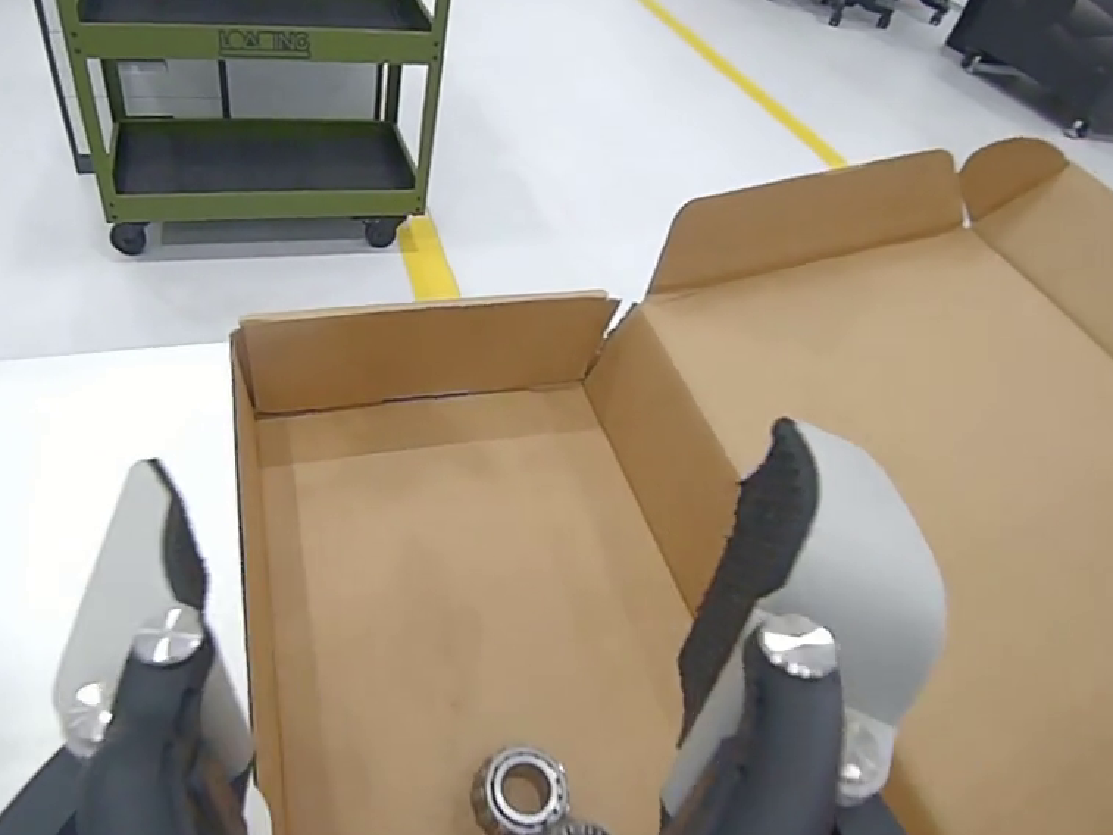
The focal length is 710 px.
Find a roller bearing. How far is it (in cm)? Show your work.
Position in the image: (512, 826)
Opposite edges: (472, 798), (568, 798)
Size in the image = 568 - 472 = 96 px
Actual size: about 3.7 cm
Depth = focal length * actual size / size in the image = 710 * 3.7 / 96 = 27.4 cm
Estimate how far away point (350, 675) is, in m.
0.31
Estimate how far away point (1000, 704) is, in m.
0.24
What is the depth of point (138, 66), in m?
1.43
